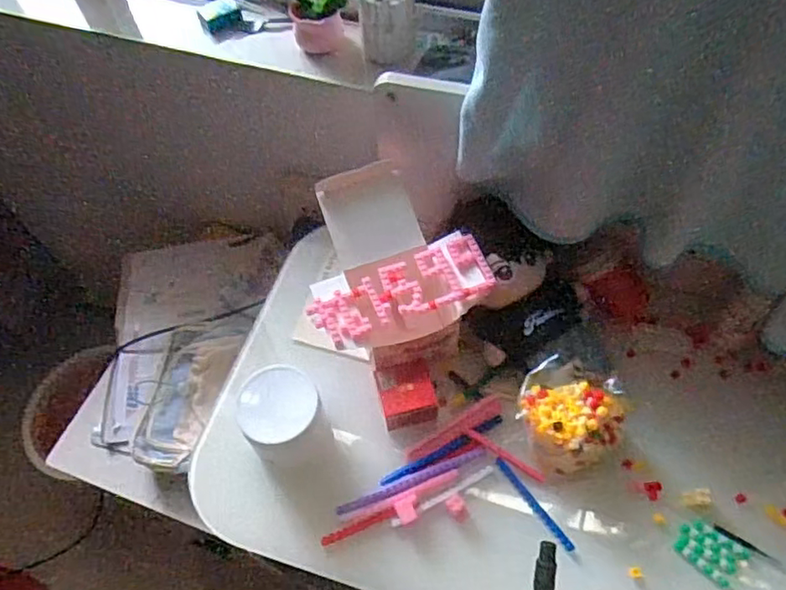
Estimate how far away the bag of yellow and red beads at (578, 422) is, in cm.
56.1
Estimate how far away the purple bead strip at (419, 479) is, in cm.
56.6
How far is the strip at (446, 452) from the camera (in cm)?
58.3
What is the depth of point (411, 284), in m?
0.561
